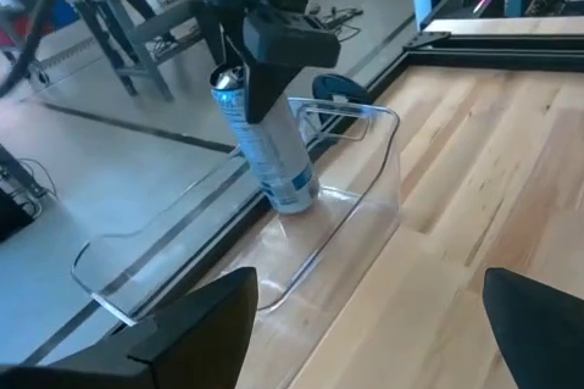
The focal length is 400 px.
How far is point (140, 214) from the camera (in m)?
2.18
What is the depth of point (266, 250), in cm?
40.6
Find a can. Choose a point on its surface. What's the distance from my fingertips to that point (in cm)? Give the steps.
Where the fingertips would meet: pixel (377, 286), depth ~ 11.0 cm
Can: pixel (271, 145), depth ~ 36.1 cm
Forward = object depth - fingertip depth = 36.1 - 11.0 = 25.1 cm
Right of the fingertips ~ -7.3 cm
Down from the fingertips ~ -8.5 cm
Straight-line distance = sqrt(forward**2 + right**2 + down**2) = sqrt(25.1**2 + (-7.3)**2 + (-8.5)**2) = 27.5 cm
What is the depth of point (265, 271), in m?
0.39
